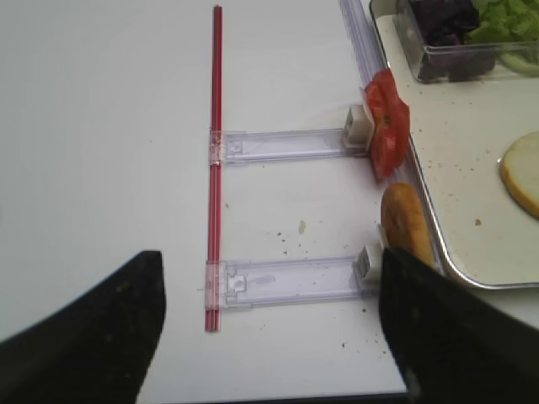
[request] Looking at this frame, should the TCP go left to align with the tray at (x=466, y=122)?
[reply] no
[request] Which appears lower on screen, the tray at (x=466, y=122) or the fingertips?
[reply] the fingertips
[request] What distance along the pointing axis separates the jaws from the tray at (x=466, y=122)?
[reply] 308 millimetres
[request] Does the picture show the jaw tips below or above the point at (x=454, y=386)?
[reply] above
